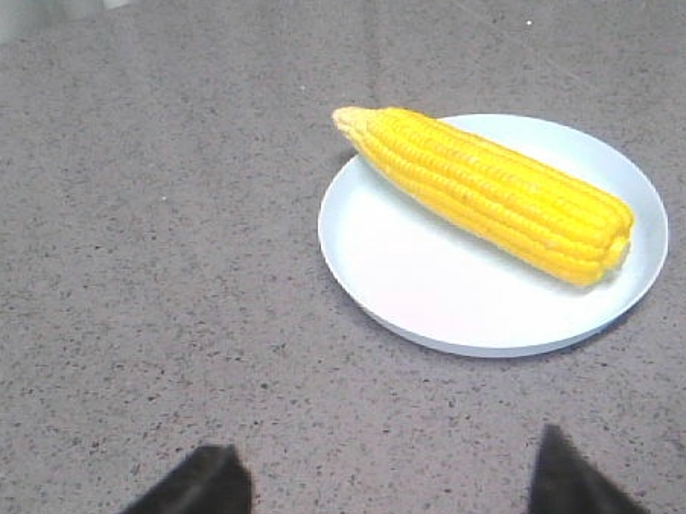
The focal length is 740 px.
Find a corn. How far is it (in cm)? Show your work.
Location: (537, 212)
Edge pixels: (459, 227), (497, 145)
Size in the image = sqrt((497 - 459)^2 + (227 - 145)^2) = 90 px
Physical size ≈ 4.5 cm
Distance = focal length * physical size / size in the image = 740 * 4.5 / 90 = 37.0 cm
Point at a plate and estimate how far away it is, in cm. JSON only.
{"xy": [443, 288], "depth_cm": 38.5}
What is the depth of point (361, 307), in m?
0.382
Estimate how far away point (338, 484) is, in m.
0.318
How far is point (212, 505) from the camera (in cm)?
10.3
